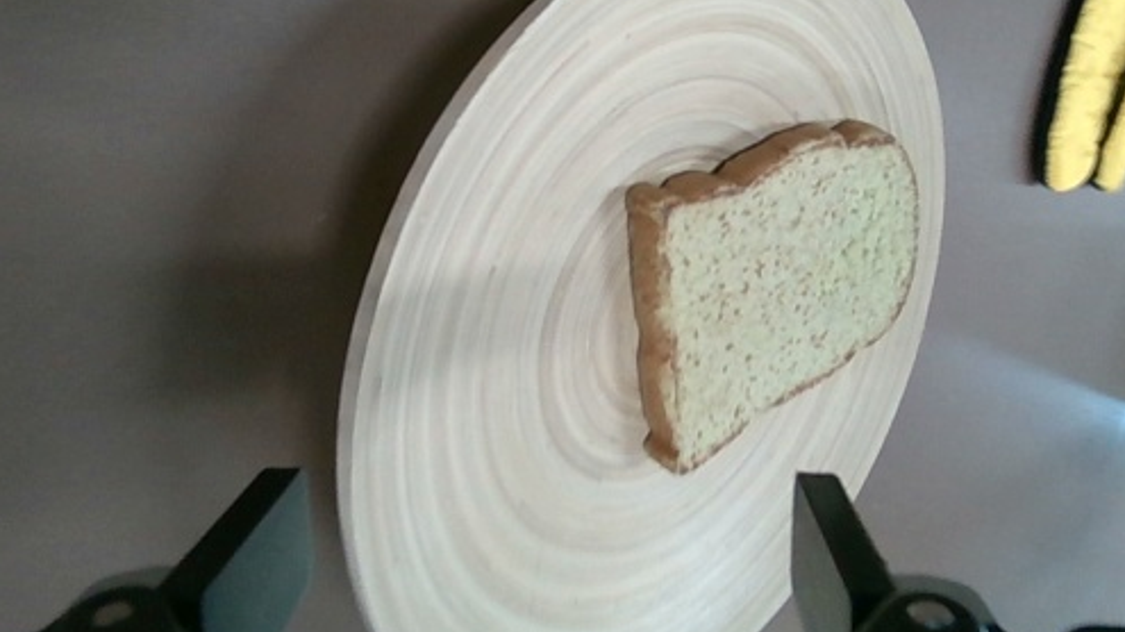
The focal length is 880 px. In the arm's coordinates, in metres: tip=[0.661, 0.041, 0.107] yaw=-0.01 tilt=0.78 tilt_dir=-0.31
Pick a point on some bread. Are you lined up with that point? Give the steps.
Bread: pixel (771, 264)
Where the gripper would land if lowered vertically: (346, 384)
Gap right in the image ≈ 0.178 m
Gap up in the image ≈ -0.019 m (as if seen from straight overhead; perspective puts the point's pixel above the landing spot)
Image right, in the arm's axes = (cos(yaw), sin(yaw)) = (cos(-0.01), sin(-0.01)) = (1.000, -0.010)
Image up, in the arm's axes = (-sin(yaw), cos(yaw)) = (0.010, 1.000)
Move = gap right × image right + gap up × image up = 0.178 × (1.000, -0.010) + (-0.019) × (0.010, 1.000) = (0.178, -0.021) m
New position = tip + move = (0.661, 0.041) + (0.178, -0.021) = (0.839, 0.020) m
Length of the move = √(0.178² + (-0.021)²) = 0.179 m
Lined up (within 0.02 m)? 0.179 ≥ 0.02, so no
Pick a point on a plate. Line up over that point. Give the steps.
Plate: pixel (548, 583)
Where the gripper would land if lowered vertically: (346, 384)
Gap right in the image ≈ 0.075 m
Gap up in the image ≈ -0.116 m
Image right, in the arm's axes = (cos(yaw), sin(yaw)) = (cos(-0.01), sin(-0.01)) = (1.000, -0.010)
Image up, in the arm's axes = (-sin(yaw), cos(yaw)) = (0.010, 1.000)
Move = gap right × image right + gap up × image up = 0.075 × (1.000, -0.010) + (-0.116) × (0.010, 1.000) = (0.074, -0.117) m
New position = tip + move = (0.661, 0.041) + (0.074, -0.117) = (0.735, -0.076) m
Length of the move = √(0.074² + (-0.117)²) = 0.138 m
Already lined up (within 0.02 m)? 0.138 ≥ 0.02, so no
